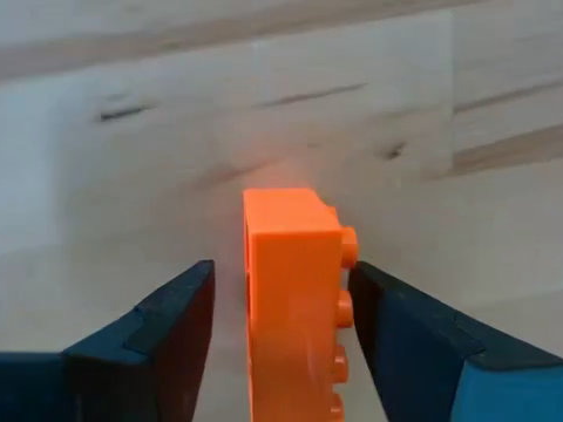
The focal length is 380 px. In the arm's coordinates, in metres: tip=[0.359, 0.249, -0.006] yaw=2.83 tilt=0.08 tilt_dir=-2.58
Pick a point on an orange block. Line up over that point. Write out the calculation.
Orange block: at (293, 298)
Where the gripper would land: (288, 280)
Gap right in the picture ≈ -0.003 m
Gap up in the picture ≈ 0.009 m, after correcting for the viewing angle (in raw pixels, the point is below the landing spot)
Picture right, in the arm's axes = (cos(yaw), sin(yaw)) = (cos(2.83), sin(2.83)) = (-0.952, 0.307)
Picture up, in the arm's axes = (-sin(yaw), cos(yaw)) = (-0.307, -0.952)
Move = gap right * picture right + gap up * picture up = -0.003 * (-0.952, 0.307) + 0.009 * (-0.307, -0.952) = (0.000, -0.009) m
New position = tip + move = (0.359, 0.249) + (0.000, -0.009) = (0.359, 0.240) m
Distance to move = sqrt(0.000^2 + (-0.009)^2) = 0.009 m
Lined up to begin with (within 0.02 m)? 0.009 < 0.02, so yes
